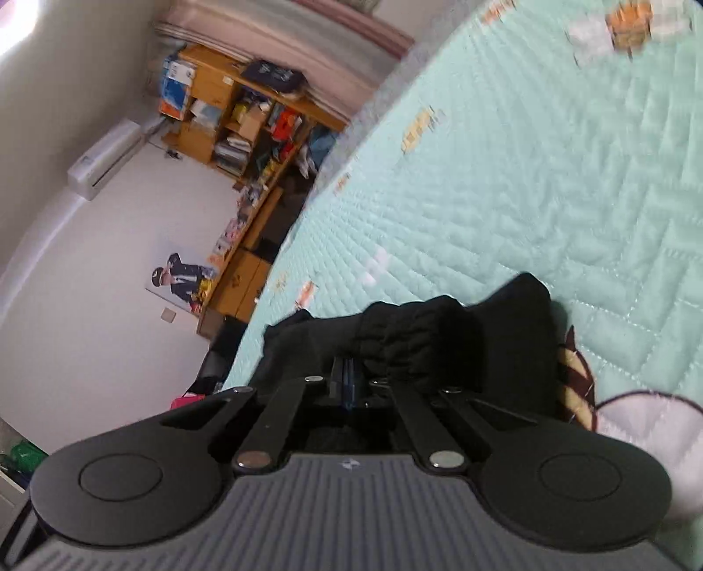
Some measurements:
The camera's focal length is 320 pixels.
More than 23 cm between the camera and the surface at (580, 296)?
No
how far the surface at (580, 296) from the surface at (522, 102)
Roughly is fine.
21 cm
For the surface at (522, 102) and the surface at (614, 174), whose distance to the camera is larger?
The surface at (522, 102)
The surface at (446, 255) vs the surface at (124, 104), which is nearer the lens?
The surface at (446, 255)
